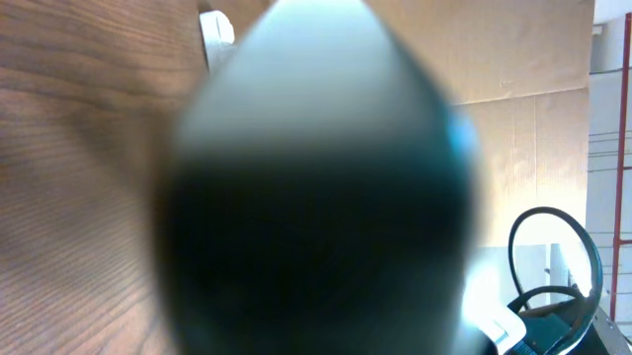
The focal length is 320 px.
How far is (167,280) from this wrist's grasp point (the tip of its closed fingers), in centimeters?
30.9

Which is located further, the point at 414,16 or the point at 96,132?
the point at 414,16

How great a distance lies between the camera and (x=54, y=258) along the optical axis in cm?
22.6

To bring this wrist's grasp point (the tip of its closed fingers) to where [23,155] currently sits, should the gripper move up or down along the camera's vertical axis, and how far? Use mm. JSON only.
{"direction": "up", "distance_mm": 49}

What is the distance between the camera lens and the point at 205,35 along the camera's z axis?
47.8 cm

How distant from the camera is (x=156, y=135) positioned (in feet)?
1.152

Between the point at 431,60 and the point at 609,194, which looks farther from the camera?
the point at 609,194

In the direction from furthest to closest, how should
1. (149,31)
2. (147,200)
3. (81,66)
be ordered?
(149,31) > (147,200) > (81,66)

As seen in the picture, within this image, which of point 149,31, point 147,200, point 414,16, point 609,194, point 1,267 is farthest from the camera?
point 609,194

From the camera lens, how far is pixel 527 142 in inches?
33.46

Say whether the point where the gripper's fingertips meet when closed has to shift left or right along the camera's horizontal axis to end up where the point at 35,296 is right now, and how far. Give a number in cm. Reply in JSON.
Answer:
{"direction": "left", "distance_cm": 18.7}

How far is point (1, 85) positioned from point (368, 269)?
10.06 inches

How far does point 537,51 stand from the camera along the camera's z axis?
79.8 centimetres

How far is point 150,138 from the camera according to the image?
0.341m

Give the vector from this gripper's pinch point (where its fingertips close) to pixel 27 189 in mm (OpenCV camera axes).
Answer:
(-195, -26, 117)

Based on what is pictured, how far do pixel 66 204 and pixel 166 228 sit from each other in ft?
0.395

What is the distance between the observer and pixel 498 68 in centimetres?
83.1

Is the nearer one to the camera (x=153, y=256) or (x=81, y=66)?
(x=81, y=66)

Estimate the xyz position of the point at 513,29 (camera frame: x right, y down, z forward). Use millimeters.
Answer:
(492, -375, 800)

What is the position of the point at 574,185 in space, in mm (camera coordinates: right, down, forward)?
(675, 21, 838)

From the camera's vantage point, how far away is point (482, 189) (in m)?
0.902

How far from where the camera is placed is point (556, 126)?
826 mm

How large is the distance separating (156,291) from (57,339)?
10.6 cm

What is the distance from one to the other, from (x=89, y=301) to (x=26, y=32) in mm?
203

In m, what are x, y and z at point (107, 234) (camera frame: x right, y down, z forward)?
(-0.182, 0.049, 0.273)

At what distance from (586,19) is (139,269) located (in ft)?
3.406

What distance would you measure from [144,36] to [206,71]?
0.446 feet
